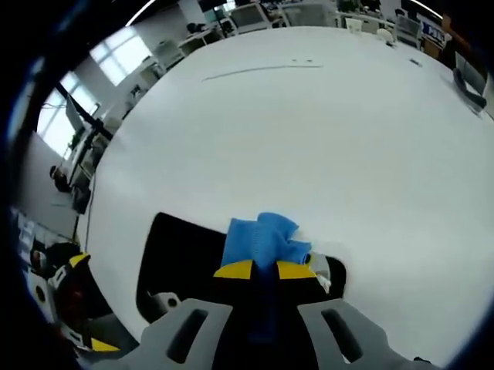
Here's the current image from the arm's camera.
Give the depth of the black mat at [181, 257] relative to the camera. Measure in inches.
6.0 in

